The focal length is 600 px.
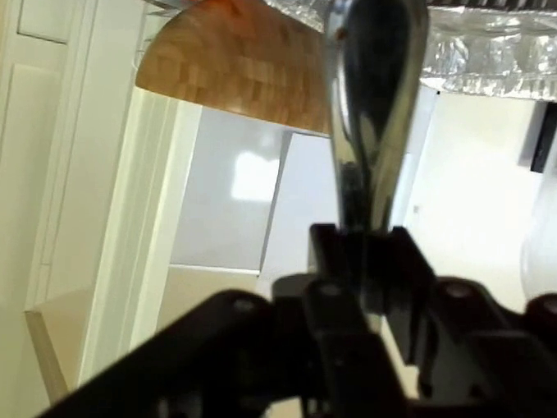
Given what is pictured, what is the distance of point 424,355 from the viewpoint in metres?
0.132

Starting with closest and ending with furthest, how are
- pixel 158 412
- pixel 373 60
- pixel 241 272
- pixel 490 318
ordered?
pixel 158 412 → pixel 490 318 → pixel 373 60 → pixel 241 272

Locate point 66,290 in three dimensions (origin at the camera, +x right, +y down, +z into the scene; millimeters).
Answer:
(-765, 293, 2140)

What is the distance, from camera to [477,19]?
30.3cm

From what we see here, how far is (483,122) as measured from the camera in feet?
10.065

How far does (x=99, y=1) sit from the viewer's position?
1974mm

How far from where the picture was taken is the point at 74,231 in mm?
2108

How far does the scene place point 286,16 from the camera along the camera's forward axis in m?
0.635

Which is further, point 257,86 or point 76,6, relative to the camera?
point 76,6

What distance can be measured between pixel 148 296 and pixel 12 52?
4.151ft

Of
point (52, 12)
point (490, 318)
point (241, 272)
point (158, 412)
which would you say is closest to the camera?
point (158, 412)

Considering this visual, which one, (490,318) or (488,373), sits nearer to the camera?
(488,373)

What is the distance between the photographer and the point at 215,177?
2.449m

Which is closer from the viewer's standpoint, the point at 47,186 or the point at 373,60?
the point at 373,60

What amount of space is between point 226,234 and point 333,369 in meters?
2.429

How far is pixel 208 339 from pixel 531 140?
337.8cm

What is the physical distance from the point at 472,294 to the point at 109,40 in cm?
206.7

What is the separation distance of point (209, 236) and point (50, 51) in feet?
3.095

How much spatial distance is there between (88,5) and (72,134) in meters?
0.433

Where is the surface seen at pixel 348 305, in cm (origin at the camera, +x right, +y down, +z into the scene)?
(1.4, 1.9, 12.2)

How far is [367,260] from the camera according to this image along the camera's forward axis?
0.163 meters

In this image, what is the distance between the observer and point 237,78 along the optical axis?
59.9 centimetres

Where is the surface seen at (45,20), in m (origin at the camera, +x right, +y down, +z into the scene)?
(-0.781, -0.630, 1.970)
